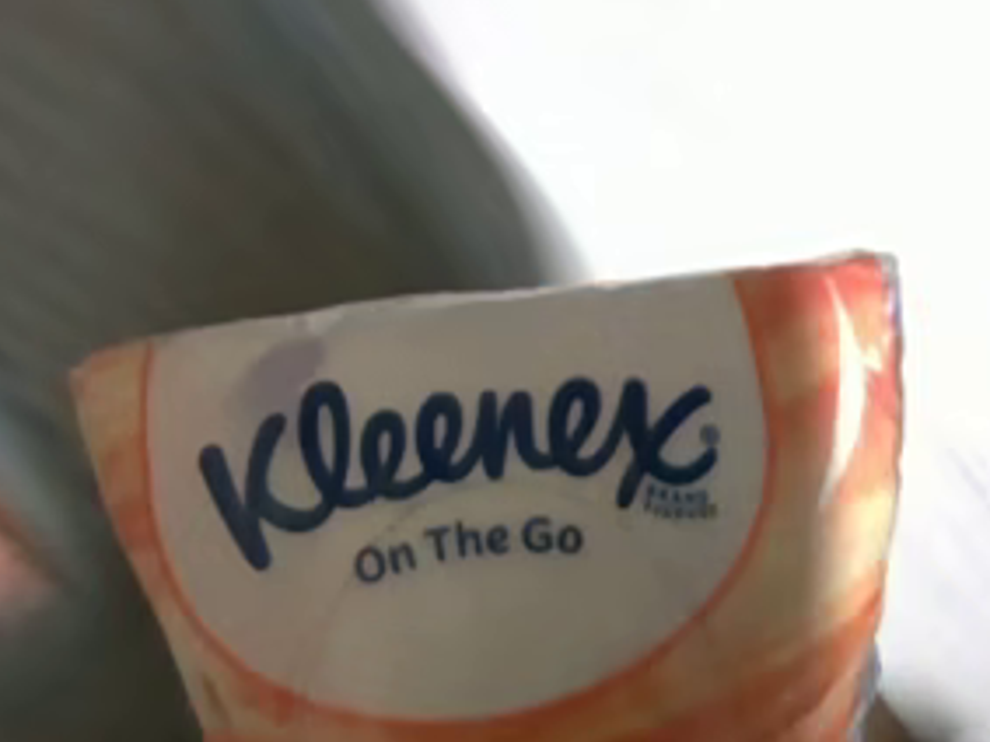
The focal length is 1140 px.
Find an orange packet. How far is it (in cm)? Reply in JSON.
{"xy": [505, 516], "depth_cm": 6.6}
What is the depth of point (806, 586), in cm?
6.9
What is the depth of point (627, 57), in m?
0.532
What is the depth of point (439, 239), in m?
0.272
